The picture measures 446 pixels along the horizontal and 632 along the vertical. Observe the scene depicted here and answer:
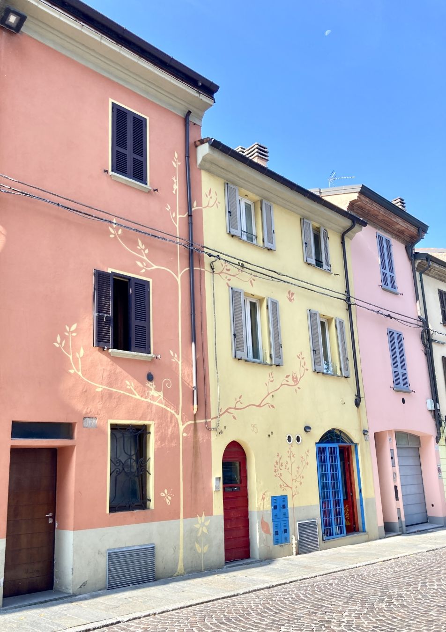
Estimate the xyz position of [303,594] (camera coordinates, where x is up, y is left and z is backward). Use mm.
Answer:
(-4226, -1226, -8852)

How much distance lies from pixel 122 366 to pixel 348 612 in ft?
17.2

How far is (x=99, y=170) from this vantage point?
1082 centimetres

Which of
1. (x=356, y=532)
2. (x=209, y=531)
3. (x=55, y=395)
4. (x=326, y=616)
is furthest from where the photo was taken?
(x=356, y=532)

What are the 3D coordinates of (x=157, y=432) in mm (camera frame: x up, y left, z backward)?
(-2112, 1194, -10586)

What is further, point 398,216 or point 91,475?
point 398,216

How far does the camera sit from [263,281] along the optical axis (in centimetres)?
1380

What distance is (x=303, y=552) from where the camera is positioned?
1298 cm

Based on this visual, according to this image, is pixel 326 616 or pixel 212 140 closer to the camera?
pixel 326 616

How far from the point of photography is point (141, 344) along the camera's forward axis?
34.9 feet

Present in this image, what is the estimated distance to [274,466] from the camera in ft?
42.0

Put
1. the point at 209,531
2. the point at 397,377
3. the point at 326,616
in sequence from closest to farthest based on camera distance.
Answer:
the point at 326,616, the point at 209,531, the point at 397,377

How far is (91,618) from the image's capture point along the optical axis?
24.7 ft

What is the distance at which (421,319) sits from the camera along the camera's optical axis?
19969 mm

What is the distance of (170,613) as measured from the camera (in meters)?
7.82

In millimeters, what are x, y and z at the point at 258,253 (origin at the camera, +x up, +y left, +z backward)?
(1479, -854, -13898)

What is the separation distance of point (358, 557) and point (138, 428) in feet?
18.6

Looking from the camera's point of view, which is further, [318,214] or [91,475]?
[318,214]

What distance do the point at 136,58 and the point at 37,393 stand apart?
6.90 meters

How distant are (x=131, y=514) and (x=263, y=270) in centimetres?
650

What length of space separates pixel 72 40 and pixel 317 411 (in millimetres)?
9738

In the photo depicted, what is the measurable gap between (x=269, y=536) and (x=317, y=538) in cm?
176

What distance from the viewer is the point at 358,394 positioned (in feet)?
52.2
